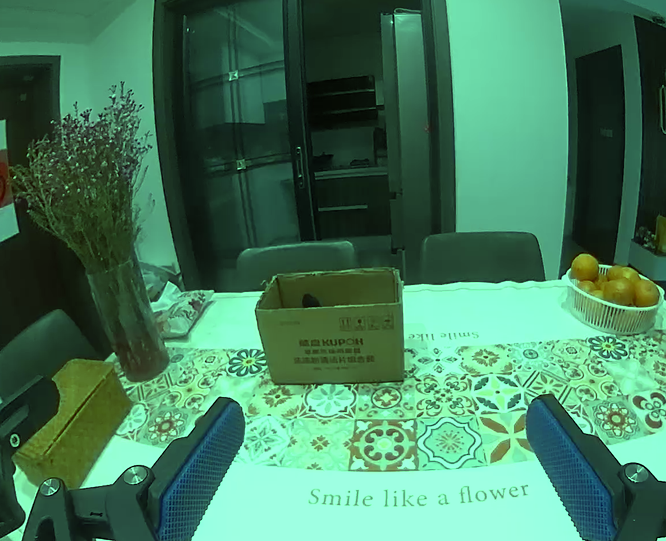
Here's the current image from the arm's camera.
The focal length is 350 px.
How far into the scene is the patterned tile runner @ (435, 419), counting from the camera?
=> 470 mm
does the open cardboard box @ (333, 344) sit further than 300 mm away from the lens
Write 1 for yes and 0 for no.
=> 1
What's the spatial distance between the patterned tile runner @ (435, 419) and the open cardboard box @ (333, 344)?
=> 196 mm
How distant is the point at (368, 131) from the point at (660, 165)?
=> 2937 mm
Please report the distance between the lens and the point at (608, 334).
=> 576 mm
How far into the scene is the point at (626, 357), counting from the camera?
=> 487 mm
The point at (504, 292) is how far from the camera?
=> 817 mm
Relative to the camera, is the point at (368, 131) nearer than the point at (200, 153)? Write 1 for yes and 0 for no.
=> 0
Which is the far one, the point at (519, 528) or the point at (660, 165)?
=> the point at (660, 165)
